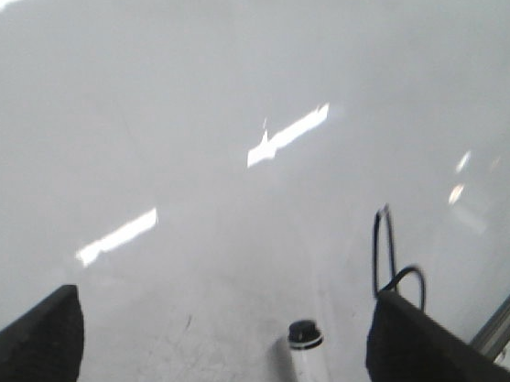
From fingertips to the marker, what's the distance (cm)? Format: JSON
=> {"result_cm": 10.6}
